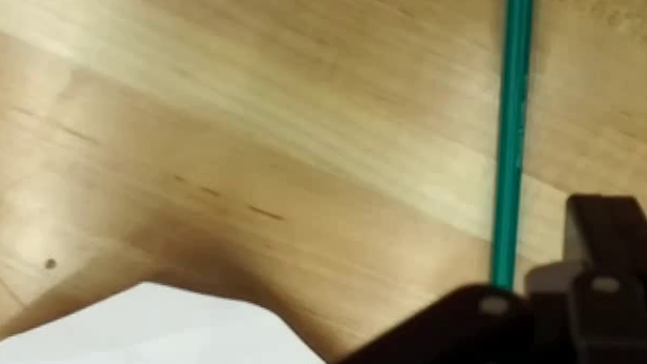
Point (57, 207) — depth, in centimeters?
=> around 26.3 cm
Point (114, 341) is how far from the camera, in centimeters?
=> around 27.6 cm
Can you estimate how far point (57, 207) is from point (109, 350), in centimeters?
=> around 5.2 cm
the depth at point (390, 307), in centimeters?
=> around 26.6 cm
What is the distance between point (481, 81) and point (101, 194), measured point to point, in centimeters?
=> around 12.3 cm
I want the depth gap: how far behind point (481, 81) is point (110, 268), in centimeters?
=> around 4.6 cm
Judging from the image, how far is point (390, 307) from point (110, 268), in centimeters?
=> around 9.2 cm
